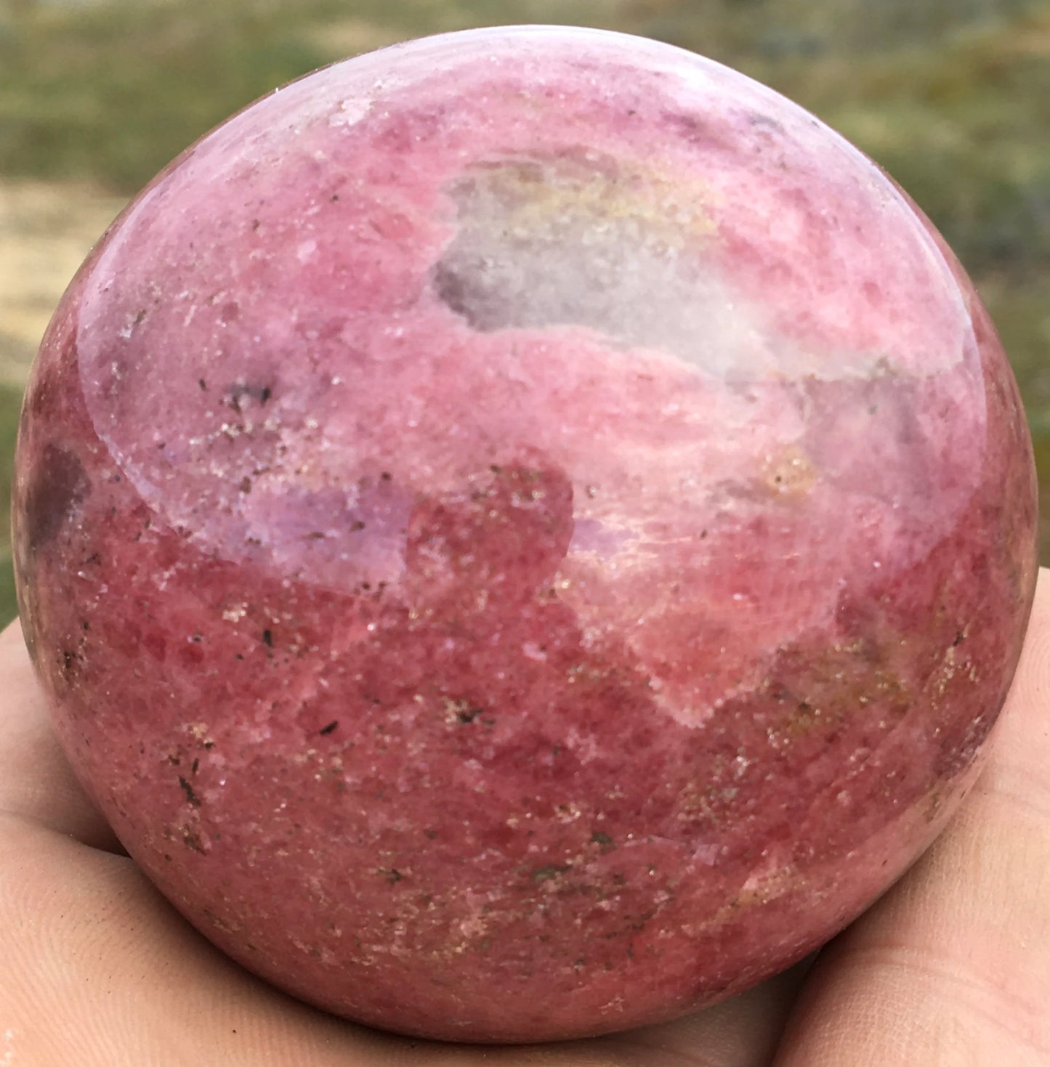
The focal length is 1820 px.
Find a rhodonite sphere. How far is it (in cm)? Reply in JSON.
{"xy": [523, 536], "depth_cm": 11.0}
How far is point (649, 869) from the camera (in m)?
0.116
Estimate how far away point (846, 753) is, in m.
0.117
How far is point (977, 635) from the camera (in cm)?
12.2
